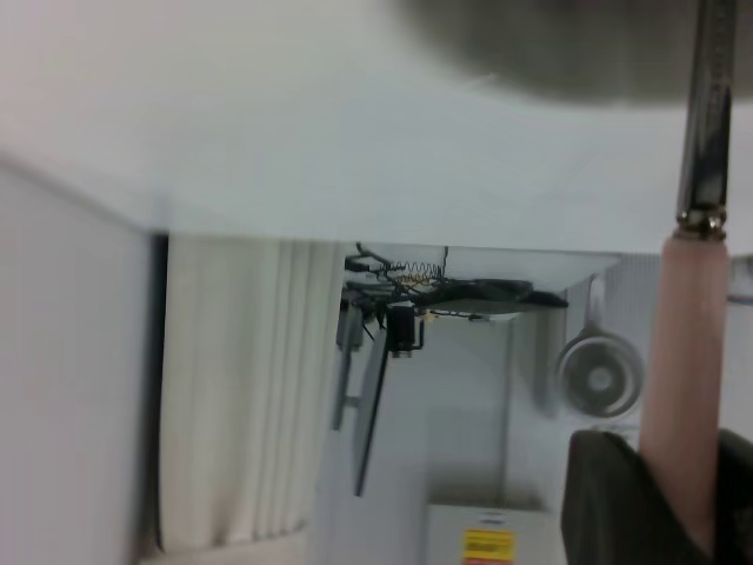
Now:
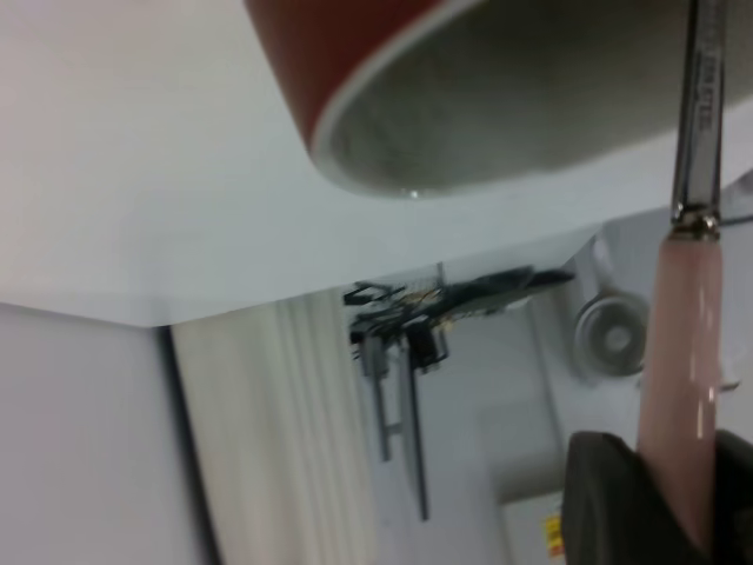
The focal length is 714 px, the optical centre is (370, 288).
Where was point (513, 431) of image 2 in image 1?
[462, 437]
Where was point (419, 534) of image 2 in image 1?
[343, 510]
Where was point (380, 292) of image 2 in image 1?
[378, 265]
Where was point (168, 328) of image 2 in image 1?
[167, 237]
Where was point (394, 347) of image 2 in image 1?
[373, 324]
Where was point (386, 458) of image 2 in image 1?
[336, 426]
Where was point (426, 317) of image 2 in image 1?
[412, 304]
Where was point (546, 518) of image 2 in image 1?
[468, 528]
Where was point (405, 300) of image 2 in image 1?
[399, 280]
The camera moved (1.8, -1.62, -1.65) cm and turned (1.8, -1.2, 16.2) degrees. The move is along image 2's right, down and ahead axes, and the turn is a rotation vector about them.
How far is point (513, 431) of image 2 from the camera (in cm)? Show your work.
In image 1: (462, 437)
Lens distortion: small
With the camera's turn undone = (462, 437) rotated by (-1.8, 1.2, -16.2) degrees = (519, 427)
Disparity in x = 519 - 513 = 6 px, too small to triangulate
Depth by eye ~ 227.2 cm
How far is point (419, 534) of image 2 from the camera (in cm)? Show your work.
In image 1: (343, 510)
Lens distortion: small
With the camera's turn undone = (343, 510) rotated by (-1.8, 1.2, -16.2) degrees = (424, 531)
Disparity in x = 424 - 419 = 5 px, too small to triangulate
Depth by eye ~ 222.1 cm
